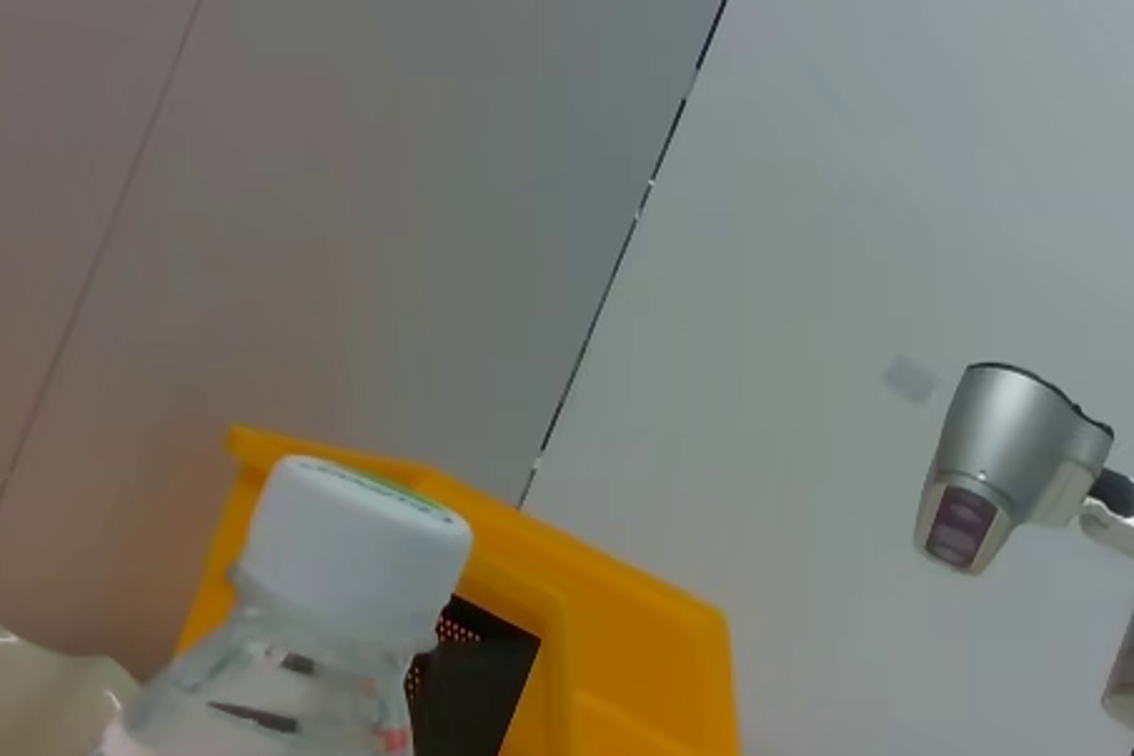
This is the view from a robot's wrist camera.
- Could you tell me whether the bottle cap would fit into a gap 2 cm wide?
- no
- The bottle cap — depth?
- 21.1 cm
